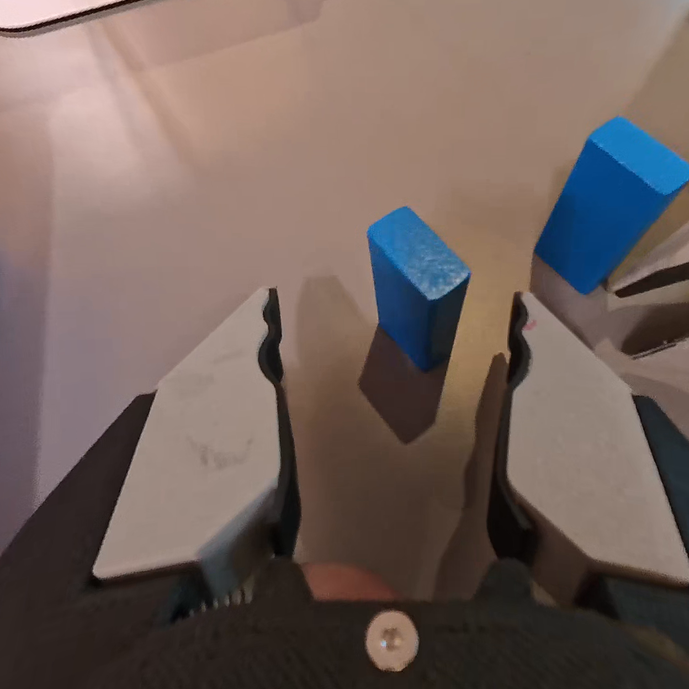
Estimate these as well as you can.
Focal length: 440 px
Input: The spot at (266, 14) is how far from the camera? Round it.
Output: Roughly 0.26 meters.
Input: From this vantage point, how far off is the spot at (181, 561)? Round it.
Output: Approximately 0.07 meters.
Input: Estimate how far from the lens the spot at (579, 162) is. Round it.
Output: 0.13 meters from the camera.
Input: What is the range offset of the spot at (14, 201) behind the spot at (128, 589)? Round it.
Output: It's 0.16 meters farther away.
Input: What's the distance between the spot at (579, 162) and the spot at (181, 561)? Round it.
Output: Best guess: 0.15 meters.
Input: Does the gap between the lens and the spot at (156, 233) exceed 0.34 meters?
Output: no
